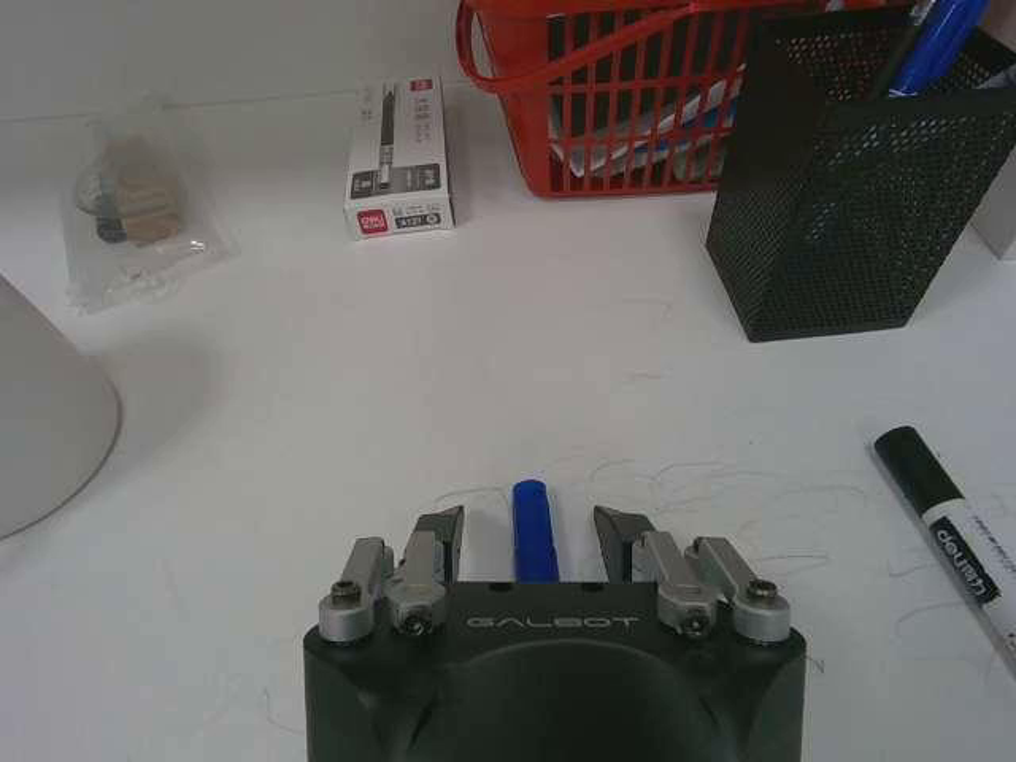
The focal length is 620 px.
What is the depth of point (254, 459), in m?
0.262
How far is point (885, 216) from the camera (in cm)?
23.2
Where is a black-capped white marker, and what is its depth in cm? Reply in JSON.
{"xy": [950, 534], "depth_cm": 20.7}
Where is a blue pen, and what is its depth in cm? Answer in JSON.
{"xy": [532, 527], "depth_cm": 21.3}
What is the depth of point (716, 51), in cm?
28.2
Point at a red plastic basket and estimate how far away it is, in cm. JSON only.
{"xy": [611, 97], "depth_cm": 30.0}
